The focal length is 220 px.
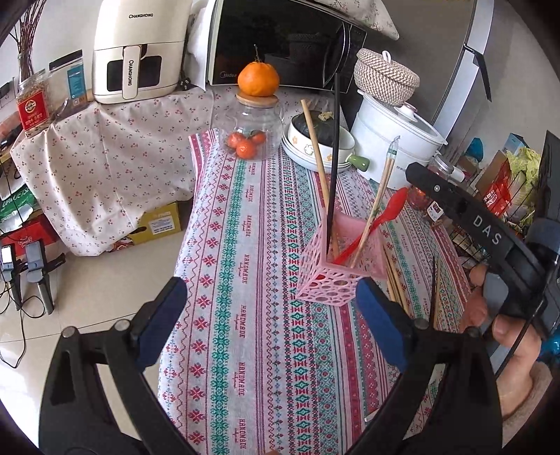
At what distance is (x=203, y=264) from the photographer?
10.47 inches

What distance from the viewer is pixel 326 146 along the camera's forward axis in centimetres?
38.2

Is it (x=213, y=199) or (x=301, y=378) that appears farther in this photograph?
(x=213, y=199)

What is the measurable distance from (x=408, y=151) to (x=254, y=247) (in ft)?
1.227

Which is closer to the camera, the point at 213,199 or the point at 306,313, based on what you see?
the point at 306,313

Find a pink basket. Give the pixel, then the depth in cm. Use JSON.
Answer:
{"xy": [327, 280], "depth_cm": 21.3}

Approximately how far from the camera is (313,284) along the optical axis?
0.740 ft

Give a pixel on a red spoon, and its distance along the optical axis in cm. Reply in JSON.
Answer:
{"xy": [376, 224], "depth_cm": 23.0}

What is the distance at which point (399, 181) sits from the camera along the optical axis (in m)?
0.437

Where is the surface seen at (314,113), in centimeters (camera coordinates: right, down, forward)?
(9.2, -22.1, 40.3)

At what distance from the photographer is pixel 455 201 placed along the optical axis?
0.338 feet

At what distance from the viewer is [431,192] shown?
5.11 inches

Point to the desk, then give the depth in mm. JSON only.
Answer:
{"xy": [252, 280], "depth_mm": 269}

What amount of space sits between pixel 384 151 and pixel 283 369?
44.3 cm

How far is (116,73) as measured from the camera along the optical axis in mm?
286

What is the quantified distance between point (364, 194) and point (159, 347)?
0.459 m

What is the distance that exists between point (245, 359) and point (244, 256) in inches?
5.33

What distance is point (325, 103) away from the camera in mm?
632

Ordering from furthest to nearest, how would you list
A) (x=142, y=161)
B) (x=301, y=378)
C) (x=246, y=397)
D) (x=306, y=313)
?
(x=142, y=161), (x=306, y=313), (x=301, y=378), (x=246, y=397)

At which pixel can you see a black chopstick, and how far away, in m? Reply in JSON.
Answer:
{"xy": [334, 157], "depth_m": 0.182}

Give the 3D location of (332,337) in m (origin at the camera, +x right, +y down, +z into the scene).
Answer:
(0.078, 0.148, 0.234)
